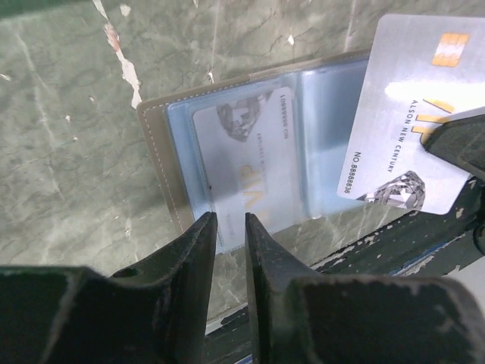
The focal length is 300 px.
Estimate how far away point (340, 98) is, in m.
0.171
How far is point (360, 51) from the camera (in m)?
0.174
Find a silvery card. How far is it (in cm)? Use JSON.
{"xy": [409, 114], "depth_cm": 12.3}
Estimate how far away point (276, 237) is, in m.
0.208
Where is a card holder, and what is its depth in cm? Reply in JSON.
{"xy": [163, 152], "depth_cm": 15.0}
